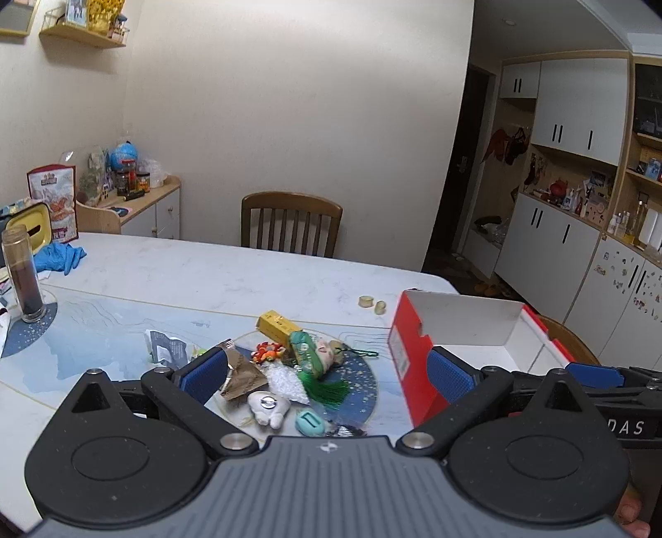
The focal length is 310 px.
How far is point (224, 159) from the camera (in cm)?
131.0
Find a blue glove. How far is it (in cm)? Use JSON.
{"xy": [67, 258], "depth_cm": 55.8}
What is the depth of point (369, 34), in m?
1.106
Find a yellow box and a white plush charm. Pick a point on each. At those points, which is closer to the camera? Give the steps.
Yellow box: at (277, 327), depth: about 49.7 cm
White plush charm: at (269, 408), depth: about 35.5 cm
Depths: 35.5 < 49.7
Answer: white plush charm
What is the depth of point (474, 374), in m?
0.098
